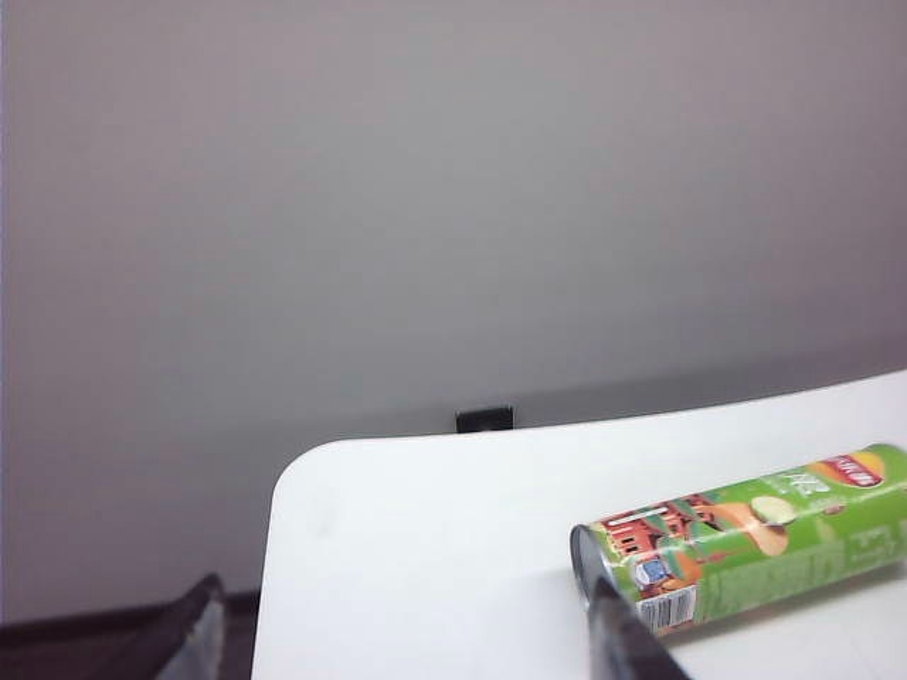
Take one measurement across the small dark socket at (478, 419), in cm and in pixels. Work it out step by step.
Real size ≈ 8.7 cm
Opposite edges: (455, 421), (513, 418)
Apparent size = sqrt((513 - 455)^2 + (421 - 418)^2) = 58 px
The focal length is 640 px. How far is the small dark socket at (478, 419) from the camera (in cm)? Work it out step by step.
Distance = focal length * real size / apparent size = 640 * 8.7 / 58 = 96.0 cm
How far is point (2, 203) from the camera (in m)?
0.690
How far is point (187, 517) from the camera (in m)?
1.005
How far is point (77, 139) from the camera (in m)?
0.662
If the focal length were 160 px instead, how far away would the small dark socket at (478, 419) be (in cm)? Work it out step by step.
Distance = focal length * real size / apparent size = 160 * 8.7 / 58 = 24.0 cm
